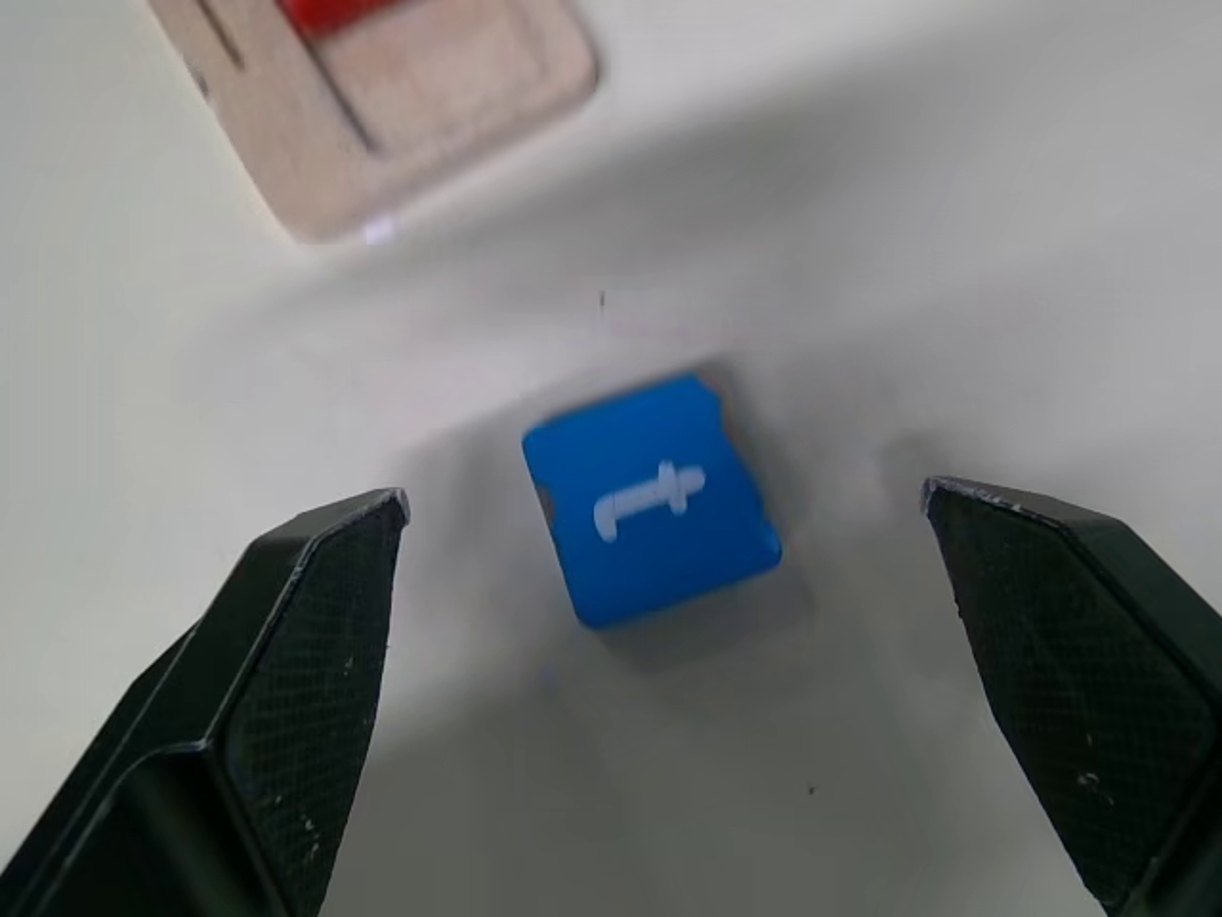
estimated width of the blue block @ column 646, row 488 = 29 mm
